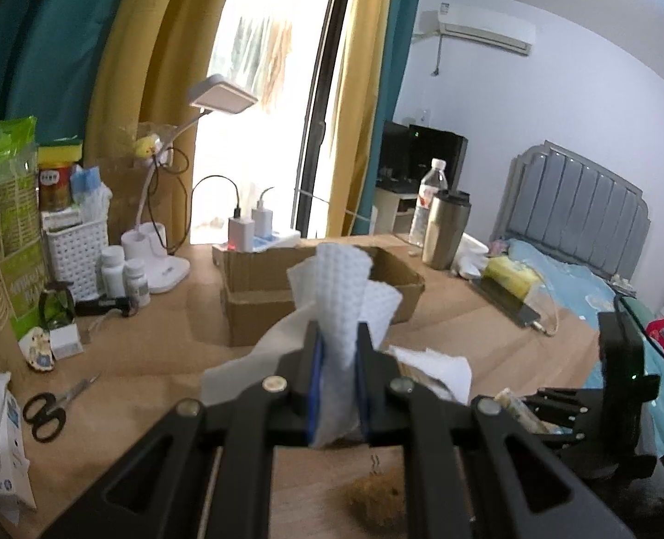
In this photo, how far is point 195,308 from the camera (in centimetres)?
35.7

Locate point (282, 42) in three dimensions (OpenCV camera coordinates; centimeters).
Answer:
(-32.4, -144.4, 135.6)

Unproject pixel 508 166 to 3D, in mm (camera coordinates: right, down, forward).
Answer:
(1416, -817, 1845)

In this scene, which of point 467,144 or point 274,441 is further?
point 467,144

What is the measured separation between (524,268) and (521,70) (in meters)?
2.148

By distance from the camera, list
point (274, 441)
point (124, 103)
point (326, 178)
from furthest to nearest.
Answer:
1. point (326, 178)
2. point (124, 103)
3. point (274, 441)

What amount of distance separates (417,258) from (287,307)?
0.418 m

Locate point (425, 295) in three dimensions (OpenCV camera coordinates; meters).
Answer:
(0.168, 0.048, 0.486)

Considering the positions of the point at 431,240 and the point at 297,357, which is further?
the point at 431,240

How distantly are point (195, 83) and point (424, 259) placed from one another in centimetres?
63.1

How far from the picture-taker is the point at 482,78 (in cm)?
166.2

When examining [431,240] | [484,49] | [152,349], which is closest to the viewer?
[152,349]

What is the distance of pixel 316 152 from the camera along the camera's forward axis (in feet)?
4.423

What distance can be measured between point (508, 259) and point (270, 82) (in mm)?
1677

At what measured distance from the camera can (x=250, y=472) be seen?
4.6 cm

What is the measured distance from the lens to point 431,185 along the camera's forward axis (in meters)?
0.630

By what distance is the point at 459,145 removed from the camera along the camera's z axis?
1738mm

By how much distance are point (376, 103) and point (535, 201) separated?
1.606 m

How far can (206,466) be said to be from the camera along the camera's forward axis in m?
0.057

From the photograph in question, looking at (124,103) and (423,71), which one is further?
(423,71)

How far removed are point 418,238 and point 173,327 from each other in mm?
575

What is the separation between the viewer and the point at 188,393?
0.236 m

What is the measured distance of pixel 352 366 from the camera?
10.6 cm
